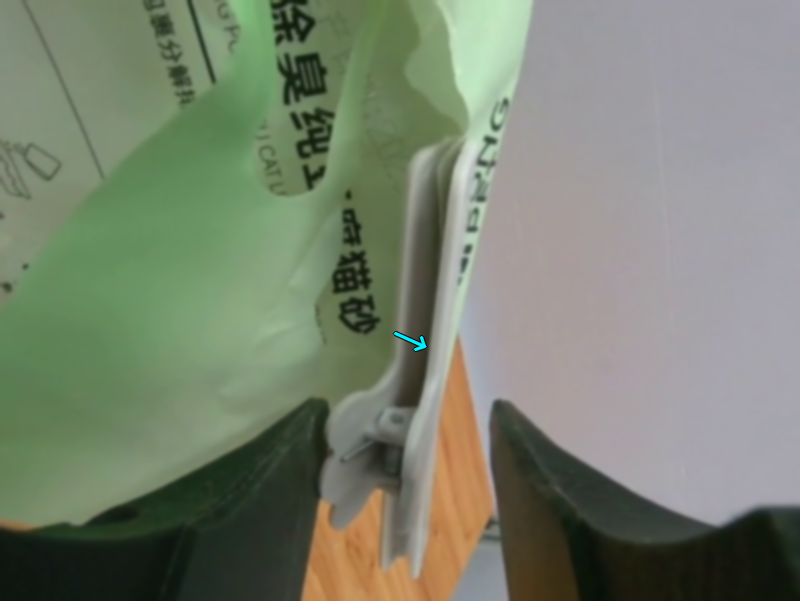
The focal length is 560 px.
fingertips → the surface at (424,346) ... 2.4cm
